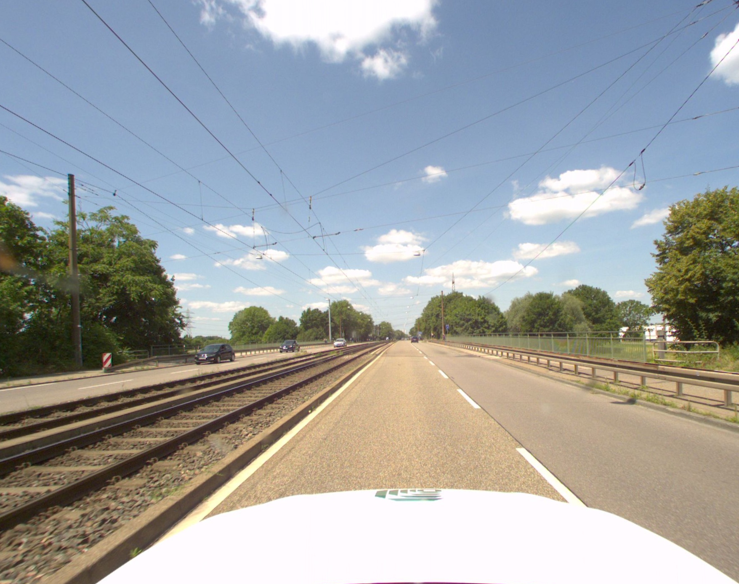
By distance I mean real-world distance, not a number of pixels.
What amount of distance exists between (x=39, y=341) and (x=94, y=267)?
632 centimetres

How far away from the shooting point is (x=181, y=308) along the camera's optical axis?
43317 mm

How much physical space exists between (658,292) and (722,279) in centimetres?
230

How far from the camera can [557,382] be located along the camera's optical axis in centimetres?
1260

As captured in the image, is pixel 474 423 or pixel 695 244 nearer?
pixel 474 423

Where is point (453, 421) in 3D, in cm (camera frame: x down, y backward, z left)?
(224, -684, -150)

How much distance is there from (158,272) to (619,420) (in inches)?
1438

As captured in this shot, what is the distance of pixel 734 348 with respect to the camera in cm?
1280

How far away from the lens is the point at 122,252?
3251cm

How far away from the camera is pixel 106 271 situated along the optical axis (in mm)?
30756

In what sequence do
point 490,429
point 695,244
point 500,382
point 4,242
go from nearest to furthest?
point 490,429 < point 500,382 < point 695,244 < point 4,242

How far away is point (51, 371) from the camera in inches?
973

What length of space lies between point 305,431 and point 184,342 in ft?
131

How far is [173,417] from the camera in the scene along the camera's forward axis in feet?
26.2

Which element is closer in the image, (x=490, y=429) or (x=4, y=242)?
(x=490, y=429)

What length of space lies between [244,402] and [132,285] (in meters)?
25.0

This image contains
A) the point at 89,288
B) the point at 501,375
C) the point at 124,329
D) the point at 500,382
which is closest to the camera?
the point at 500,382

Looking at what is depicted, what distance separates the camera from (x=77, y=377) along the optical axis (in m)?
22.1

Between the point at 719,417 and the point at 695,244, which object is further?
the point at 695,244

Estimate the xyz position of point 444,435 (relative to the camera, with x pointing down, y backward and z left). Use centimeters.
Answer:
(213, -585, -114)

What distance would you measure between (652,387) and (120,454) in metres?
11.4

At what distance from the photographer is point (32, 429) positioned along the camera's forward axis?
22.9 ft

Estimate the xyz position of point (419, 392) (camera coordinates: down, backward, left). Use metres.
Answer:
(2.68, -10.64, -1.40)
